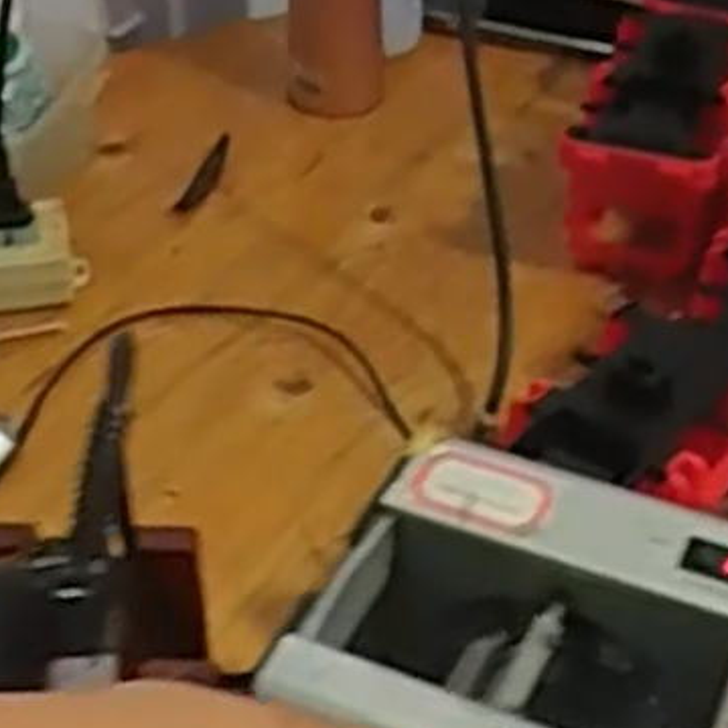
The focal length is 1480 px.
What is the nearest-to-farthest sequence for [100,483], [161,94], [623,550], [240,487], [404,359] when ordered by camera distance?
[100,483] → [623,550] → [240,487] → [404,359] → [161,94]

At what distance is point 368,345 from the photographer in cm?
77.7

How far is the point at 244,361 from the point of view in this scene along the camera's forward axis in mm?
751

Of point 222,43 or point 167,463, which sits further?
point 222,43

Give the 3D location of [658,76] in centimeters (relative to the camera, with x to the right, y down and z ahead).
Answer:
(15.6, -15.3, 79.0)

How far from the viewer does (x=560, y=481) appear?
0.461 m

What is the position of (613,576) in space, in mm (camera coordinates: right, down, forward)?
(73, 63, 436)

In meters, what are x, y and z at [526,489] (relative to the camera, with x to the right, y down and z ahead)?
(0.050, 0.039, 0.458)

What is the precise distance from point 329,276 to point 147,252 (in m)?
0.104

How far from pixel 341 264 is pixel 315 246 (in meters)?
0.021

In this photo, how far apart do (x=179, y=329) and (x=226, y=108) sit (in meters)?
0.249

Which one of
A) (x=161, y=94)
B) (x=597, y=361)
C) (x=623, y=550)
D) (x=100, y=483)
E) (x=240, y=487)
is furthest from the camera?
(x=161, y=94)

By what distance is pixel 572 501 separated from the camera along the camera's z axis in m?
0.456

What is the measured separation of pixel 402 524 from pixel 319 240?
1.295 feet

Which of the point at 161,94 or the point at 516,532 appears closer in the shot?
the point at 516,532

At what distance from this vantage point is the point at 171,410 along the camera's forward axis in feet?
2.367

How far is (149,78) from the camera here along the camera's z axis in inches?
40.55

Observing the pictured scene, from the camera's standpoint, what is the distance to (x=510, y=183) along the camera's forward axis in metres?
0.879

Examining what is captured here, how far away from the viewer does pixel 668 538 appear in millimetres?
445

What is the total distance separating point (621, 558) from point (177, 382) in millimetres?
347

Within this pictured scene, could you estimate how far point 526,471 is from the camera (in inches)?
18.30

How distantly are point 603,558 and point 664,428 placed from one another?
12.8 cm

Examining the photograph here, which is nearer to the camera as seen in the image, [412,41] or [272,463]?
[272,463]
